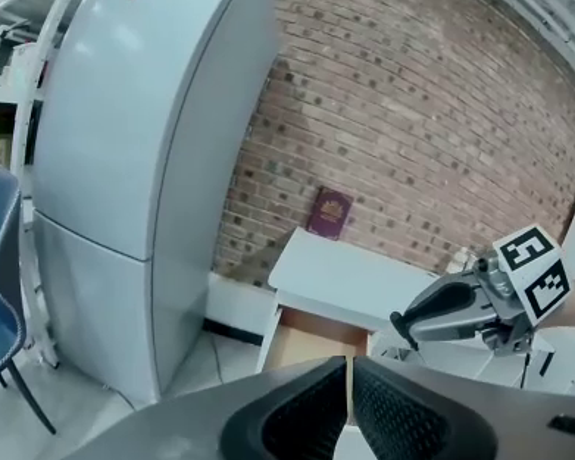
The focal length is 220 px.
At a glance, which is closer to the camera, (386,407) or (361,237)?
(386,407)

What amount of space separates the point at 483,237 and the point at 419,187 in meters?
0.519

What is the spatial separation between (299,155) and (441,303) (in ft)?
2.935

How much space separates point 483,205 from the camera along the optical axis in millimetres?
913

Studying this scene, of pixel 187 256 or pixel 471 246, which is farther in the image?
pixel 471 246

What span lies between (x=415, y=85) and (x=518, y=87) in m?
0.687

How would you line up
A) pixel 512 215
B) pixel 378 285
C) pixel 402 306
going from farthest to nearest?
pixel 512 215 → pixel 378 285 → pixel 402 306

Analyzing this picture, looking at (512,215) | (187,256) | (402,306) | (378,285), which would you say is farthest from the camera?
(512,215)

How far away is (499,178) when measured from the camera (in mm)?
864

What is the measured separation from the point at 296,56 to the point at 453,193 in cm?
100.7

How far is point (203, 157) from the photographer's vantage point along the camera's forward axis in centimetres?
68.7

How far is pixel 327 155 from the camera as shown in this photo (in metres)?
0.980

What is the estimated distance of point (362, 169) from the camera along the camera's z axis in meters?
0.973

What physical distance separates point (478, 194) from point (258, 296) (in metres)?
1.306

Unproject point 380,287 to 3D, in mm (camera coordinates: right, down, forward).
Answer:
(301, 190, 674)

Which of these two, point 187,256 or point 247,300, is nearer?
point 187,256

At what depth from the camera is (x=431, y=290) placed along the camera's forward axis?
0.791 feet

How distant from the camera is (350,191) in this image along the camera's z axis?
100.3 cm

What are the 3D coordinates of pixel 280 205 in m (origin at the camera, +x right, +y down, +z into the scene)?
(-0.036, -0.117, 1.061)

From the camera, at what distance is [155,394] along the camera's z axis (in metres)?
0.690

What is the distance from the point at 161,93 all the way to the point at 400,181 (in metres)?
0.961

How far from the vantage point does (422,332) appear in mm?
207

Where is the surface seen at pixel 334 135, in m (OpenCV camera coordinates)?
(0.197, -0.427, 0.956)
